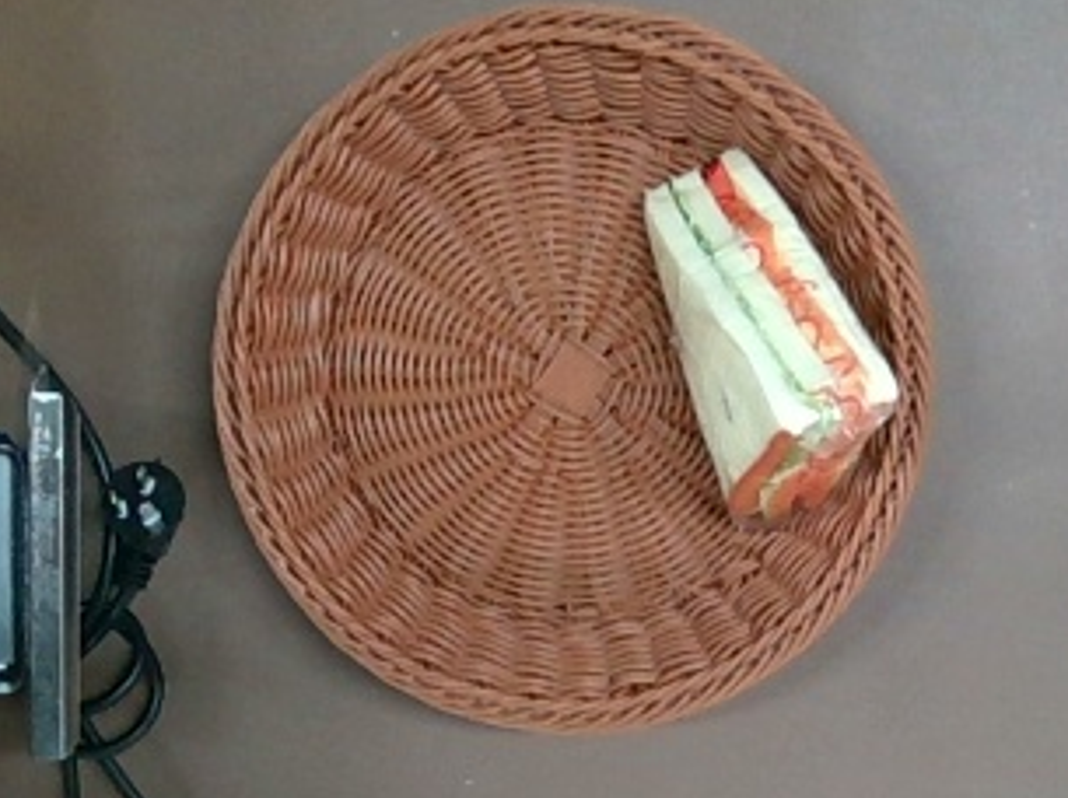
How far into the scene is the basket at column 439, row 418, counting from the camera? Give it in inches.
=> around 23 in
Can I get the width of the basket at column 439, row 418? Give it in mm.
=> around 291 mm
